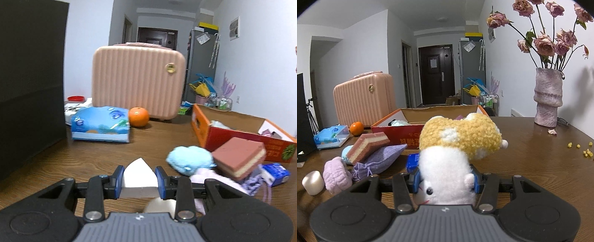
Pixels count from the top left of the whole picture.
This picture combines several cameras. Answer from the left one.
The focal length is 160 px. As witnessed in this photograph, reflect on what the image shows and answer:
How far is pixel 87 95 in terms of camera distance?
9.071 ft

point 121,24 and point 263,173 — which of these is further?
point 121,24

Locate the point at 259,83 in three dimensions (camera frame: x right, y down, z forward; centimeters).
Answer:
(112.1, -38.5, 126.1)

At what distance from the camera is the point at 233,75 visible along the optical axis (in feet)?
6.493

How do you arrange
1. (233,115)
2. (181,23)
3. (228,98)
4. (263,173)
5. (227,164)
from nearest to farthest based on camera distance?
(227,164) < (263,173) < (233,115) < (228,98) < (181,23)

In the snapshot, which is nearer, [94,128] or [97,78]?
[94,128]

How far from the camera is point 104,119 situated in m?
0.345

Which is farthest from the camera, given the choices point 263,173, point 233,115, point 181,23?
point 181,23

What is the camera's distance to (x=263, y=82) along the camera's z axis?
119.1cm

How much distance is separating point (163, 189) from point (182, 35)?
193.72 inches

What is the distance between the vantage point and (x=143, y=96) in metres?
0.497

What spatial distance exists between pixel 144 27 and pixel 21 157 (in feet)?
16.204

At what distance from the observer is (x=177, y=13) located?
12.149 ft

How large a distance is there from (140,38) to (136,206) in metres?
4.935

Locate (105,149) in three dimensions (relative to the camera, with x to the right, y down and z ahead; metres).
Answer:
(-0.091, 0.061, 0.323)

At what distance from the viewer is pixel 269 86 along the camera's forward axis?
1097mm

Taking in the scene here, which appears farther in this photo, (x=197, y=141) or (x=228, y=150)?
(x=197, y=141)

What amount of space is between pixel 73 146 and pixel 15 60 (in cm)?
22.1

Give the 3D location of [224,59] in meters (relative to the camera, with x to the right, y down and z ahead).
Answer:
(1.292, -1.043, 2.316)

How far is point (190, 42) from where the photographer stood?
274.5 cm

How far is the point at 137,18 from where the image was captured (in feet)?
13.233

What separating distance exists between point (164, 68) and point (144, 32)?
457.9 centimetres

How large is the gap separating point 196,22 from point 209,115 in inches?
162.70
